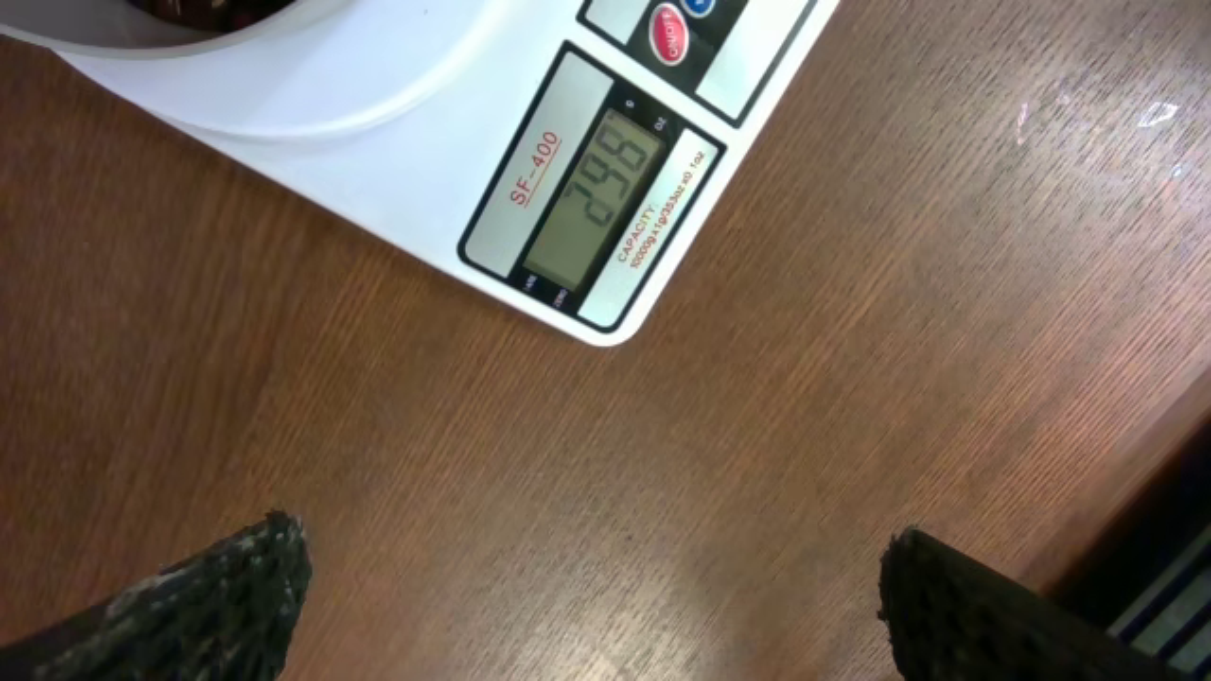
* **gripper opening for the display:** 0.018 metres
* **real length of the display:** 0.052 metres
